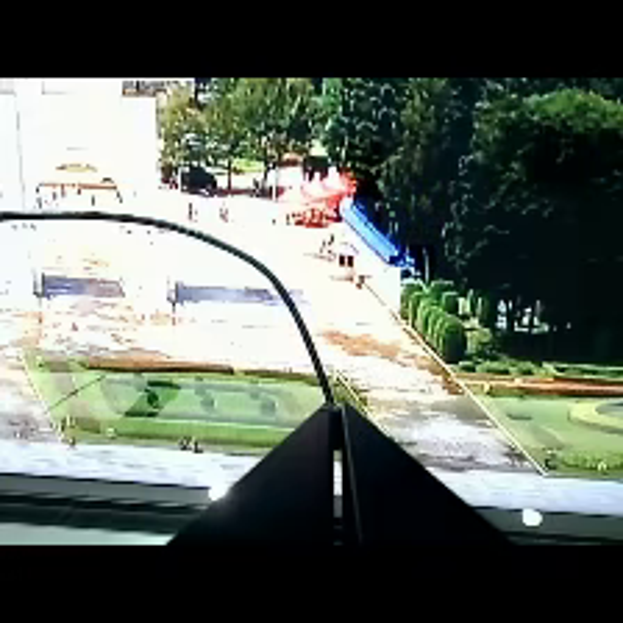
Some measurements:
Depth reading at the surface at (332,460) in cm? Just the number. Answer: 13.6
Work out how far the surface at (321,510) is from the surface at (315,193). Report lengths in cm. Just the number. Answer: 23.8
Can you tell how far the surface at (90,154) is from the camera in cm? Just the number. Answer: 33.6
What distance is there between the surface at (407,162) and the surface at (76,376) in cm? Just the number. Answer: 22.2
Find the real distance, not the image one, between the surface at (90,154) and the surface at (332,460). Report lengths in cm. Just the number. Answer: 25.9
